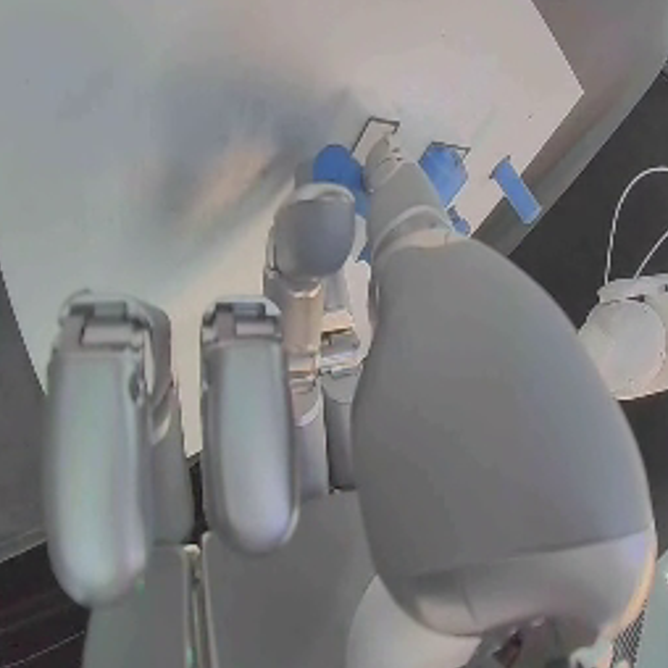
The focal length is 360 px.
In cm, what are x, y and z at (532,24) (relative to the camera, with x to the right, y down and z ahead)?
(10.3, -13.0, 13.7)

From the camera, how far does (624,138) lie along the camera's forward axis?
19.27 inches

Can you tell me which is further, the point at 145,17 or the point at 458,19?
the point at 458,19

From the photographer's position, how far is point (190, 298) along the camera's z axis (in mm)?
153

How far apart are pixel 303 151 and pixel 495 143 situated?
6.39 inches

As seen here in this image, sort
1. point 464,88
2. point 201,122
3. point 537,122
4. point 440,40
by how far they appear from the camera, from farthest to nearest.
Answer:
1. point 537,122
2. point 464,88
3. point 440,40
4. point 201,122

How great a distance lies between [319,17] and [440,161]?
7.8cm

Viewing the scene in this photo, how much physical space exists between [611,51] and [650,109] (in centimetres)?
44.0

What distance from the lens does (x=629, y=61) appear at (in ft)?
0.850

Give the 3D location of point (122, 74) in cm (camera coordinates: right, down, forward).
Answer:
(-5.4, -4.8, 6.9)

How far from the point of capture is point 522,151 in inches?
10.13

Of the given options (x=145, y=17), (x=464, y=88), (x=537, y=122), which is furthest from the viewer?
(x=537, y=122)

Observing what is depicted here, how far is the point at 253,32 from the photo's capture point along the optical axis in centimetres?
8.1

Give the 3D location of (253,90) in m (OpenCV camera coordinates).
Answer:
(-0.026, -0.057, 0.095)

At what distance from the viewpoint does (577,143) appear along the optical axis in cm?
36.6

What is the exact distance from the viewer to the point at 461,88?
148 mm

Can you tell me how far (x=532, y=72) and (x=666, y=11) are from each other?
297 millimetres

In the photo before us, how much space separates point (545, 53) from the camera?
0.537 ft

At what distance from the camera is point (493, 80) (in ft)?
0.515

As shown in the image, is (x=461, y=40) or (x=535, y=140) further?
(x=535, y=140)

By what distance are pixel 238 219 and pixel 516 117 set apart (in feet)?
0.651

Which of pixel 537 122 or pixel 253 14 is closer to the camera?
pixel 253 14

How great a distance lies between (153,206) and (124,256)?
0.78 inches
